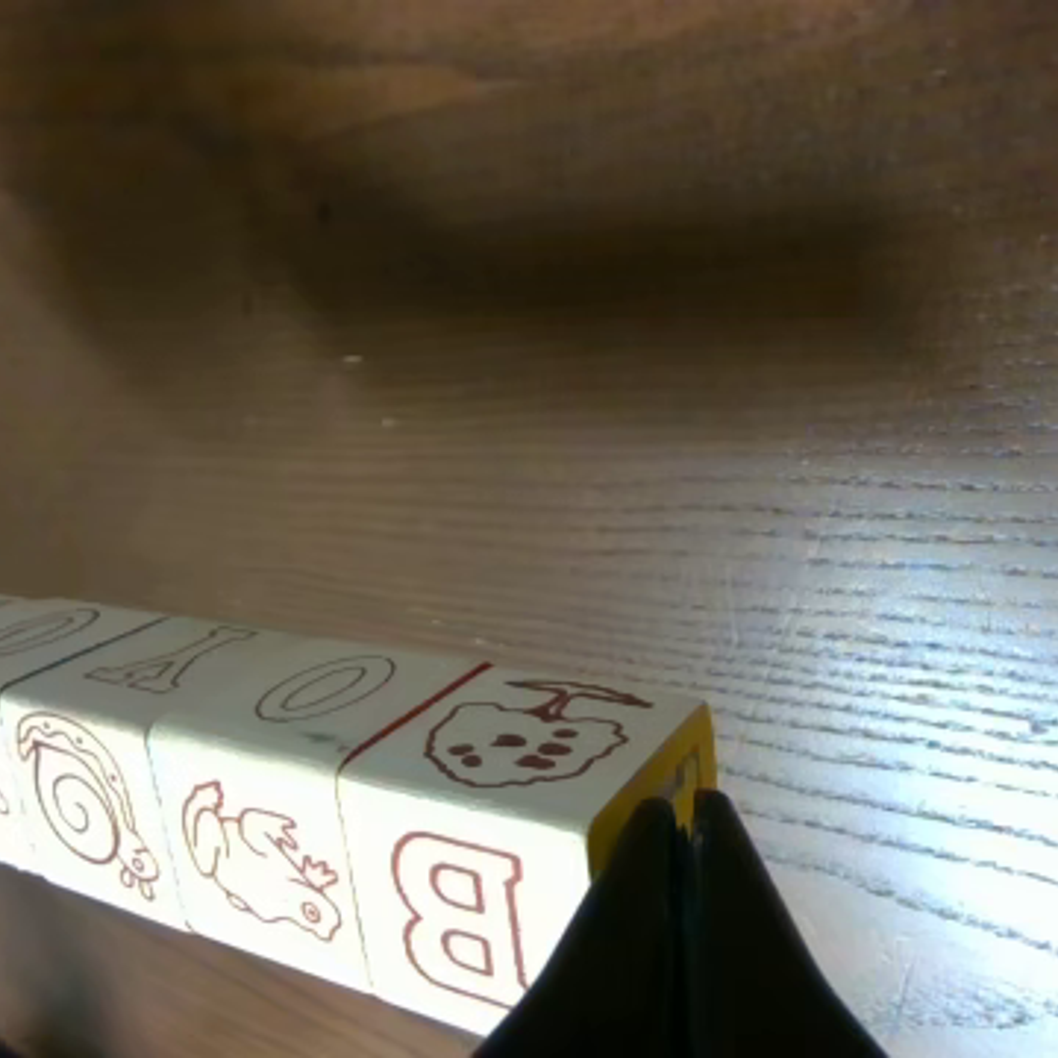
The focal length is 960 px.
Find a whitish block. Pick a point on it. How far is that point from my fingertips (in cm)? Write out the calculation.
Where the fingertips would meet: pixel (653, 875), depth ≈ 9.5 cm
Whitish block: pixel (492, 794), depth ≈ 9.8 cm
Forward = object depth − fingertip depth = 9.8 − 9.5 = 0.3 cm
Right of the fingertips ≈ -1.7 cm
Down from the fingertips ≈ -0.7 cm
Total distance = √(forward² + right² + down²) = √(0.3² + (-1.7)² + (-0.7)²) = 1.9 cm
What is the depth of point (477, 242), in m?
0.203
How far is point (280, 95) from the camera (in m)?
0.217
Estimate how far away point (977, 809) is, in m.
0.182
